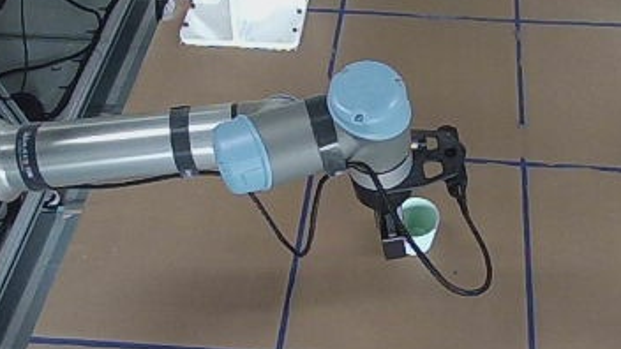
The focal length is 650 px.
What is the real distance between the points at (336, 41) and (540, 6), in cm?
47.9
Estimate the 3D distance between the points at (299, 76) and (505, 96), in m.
0.43
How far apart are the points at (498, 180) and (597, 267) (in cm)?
23.7
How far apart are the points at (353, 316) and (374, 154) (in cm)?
48.5
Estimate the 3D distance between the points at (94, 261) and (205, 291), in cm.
20.7
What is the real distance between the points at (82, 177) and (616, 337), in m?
0.81
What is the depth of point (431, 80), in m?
1.36
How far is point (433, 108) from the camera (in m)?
1.32
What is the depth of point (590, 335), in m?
1.04
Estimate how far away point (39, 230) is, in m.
2.10
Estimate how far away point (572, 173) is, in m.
1.23
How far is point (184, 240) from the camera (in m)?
1.15
